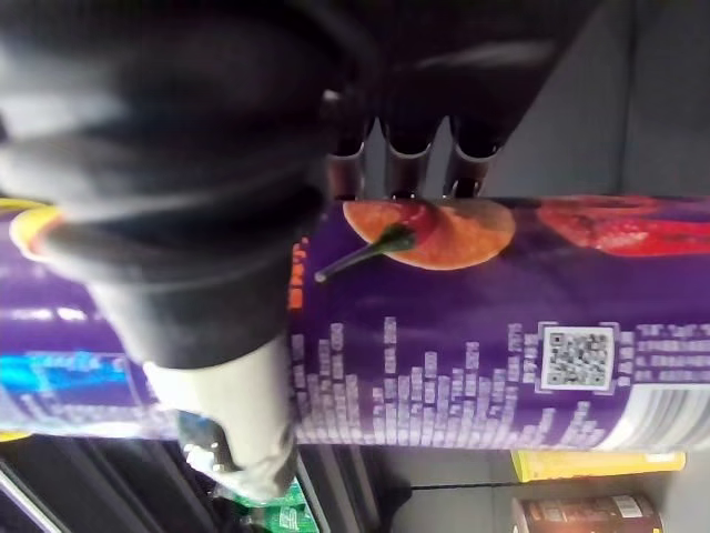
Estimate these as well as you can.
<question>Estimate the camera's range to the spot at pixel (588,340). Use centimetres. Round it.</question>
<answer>approximately 8cm</answer>
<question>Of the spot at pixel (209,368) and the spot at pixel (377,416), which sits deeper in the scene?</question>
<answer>the spot at pixel (377,416)</answer>
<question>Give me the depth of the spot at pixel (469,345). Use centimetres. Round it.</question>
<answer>approximately 8cm</answer>
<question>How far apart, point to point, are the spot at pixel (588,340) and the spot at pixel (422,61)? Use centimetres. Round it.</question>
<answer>approximately 7cm</answer>
